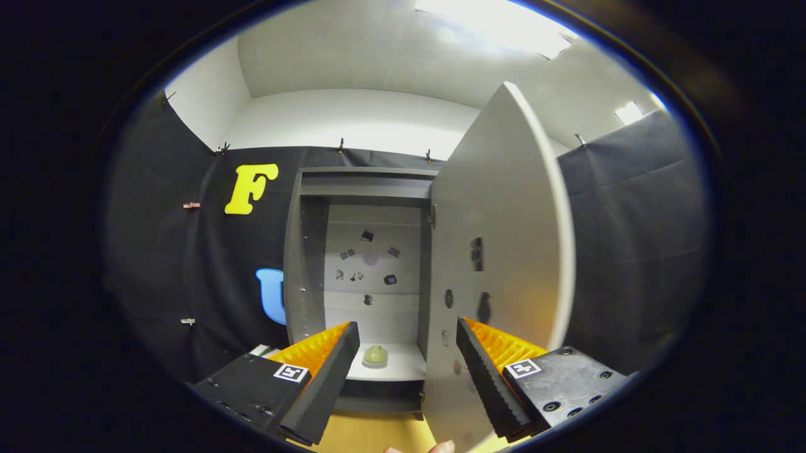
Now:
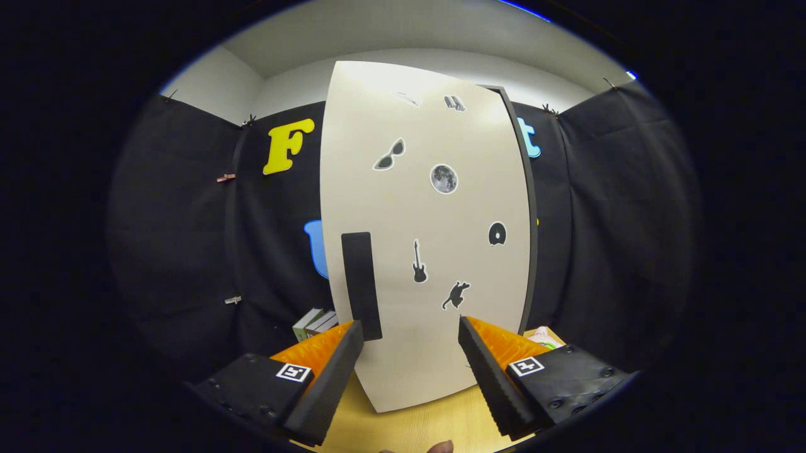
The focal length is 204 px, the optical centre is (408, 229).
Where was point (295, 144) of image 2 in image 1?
[258, 189]
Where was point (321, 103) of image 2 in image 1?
[288, 148]
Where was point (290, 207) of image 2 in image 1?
[246, 250]
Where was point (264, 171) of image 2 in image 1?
[226, 209]
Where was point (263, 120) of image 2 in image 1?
[235, 152]
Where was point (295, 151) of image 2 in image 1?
[256, 196]
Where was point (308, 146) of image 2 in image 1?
[269, 194]
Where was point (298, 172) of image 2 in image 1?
[257, 217]
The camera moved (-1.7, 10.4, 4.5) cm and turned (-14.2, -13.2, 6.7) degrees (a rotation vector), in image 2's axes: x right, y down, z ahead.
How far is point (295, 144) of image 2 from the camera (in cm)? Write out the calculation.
In image 1: (258, 189)
Lens distortion: too large to triangulate
Estimated depth ≈ 70.5 cm
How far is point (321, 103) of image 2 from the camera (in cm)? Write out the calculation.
In image 1: (288, 148)
Lens distortion: too large to triangulate
Estimated depth ≈ 69.6 cm
